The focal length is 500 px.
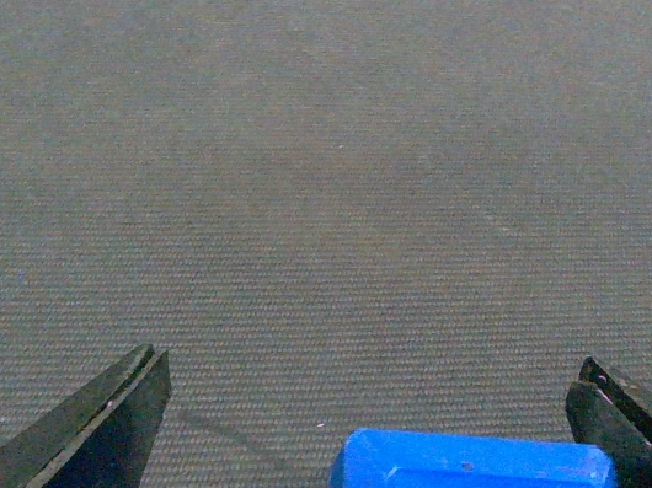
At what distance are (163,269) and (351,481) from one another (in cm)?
11.8

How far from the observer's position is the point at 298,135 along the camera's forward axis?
202 mm

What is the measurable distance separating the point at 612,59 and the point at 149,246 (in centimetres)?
22.9

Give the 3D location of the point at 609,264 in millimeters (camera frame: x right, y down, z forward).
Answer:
(101, 7, 174)

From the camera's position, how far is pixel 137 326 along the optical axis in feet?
0.513

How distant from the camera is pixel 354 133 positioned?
20.3cm

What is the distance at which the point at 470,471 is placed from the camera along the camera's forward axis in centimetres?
6.8

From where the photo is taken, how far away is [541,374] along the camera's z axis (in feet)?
0.499

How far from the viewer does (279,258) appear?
0.171 m

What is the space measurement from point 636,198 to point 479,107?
0.073m

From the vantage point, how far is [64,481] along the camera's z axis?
67 millimetres

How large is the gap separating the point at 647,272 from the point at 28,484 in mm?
188

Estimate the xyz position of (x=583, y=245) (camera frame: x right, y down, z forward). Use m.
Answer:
(0.094, 0.000, 0.178)

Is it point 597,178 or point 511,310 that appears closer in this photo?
point 511,310

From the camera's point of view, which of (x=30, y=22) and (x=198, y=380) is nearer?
(x=198, y=380)

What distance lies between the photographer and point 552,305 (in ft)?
0.541

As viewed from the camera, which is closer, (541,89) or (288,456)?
(288,456)

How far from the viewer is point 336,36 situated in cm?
23.8

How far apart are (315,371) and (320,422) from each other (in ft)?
0.049

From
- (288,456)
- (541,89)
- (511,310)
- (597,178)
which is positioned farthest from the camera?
(541,89)

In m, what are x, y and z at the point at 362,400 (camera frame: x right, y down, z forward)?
(0.011, 0.046, 0.146)

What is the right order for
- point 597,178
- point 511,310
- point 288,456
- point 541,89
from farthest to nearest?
1. point 541,89
2. point 597,178
3. point 511,310
4. point 288,456

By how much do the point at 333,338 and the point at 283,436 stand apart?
0.033 metres
